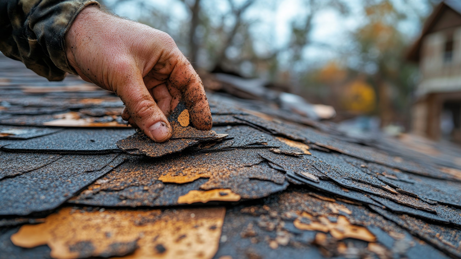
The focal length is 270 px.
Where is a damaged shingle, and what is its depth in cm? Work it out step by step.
Position in the image: (183, 179)
Endpoints: (70, 201), (282, 173)
Span in the image = √((282 − 70)² + (201 − 173)²) = 214 px
Actual span ≈ 24.0 cm
Depth = focal length × actual span ÷ span in the image = 270 × 24.0 ÷ 214 = 30.3 cm
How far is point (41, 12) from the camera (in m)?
0.391
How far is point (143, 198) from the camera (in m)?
0.279
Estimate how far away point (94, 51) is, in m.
0.367
